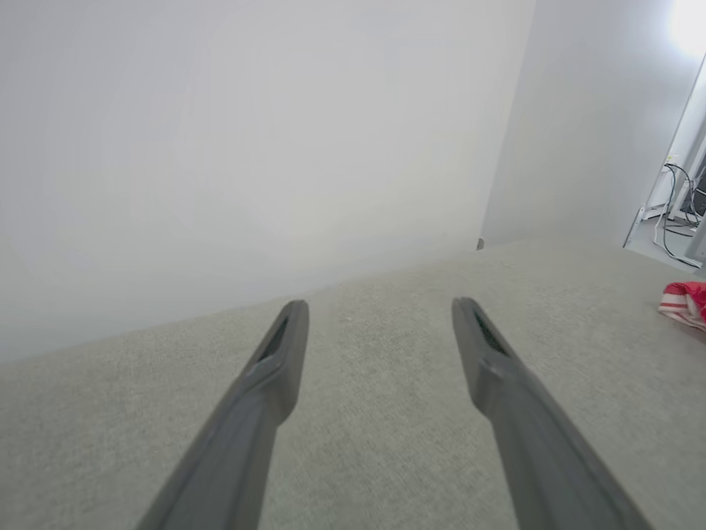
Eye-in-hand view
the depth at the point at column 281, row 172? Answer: about 44.3 centimetres
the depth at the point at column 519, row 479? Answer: about 6.4 centimetres
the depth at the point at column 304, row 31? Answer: about 38.3 centimetres
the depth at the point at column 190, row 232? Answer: about 41.8 centimetres
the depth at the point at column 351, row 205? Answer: about 51.5 centimetres
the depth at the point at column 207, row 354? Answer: about 26.3 centimetres
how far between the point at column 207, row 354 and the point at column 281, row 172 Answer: about 25.2 centimetres
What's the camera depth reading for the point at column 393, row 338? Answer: about 27.4 centimetres
